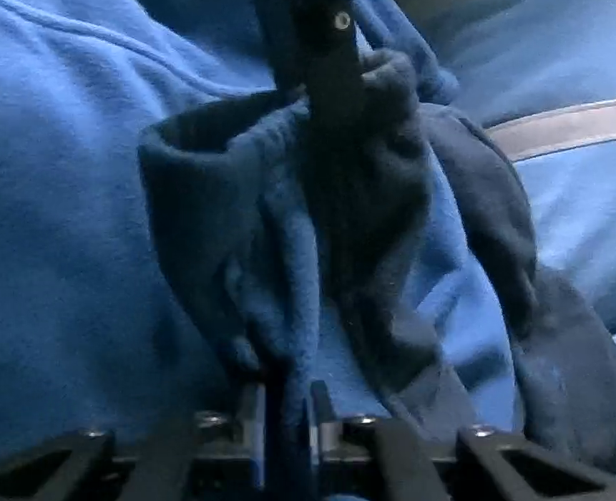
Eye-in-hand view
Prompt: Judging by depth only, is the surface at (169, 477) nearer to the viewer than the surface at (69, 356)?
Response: yes

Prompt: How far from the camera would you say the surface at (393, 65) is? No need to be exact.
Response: 6 inches or so.

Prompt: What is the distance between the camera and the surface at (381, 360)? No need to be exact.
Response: Roughly 7 inches.

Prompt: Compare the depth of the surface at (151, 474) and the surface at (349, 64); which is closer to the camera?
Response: I'd say the surface at (151, 474).

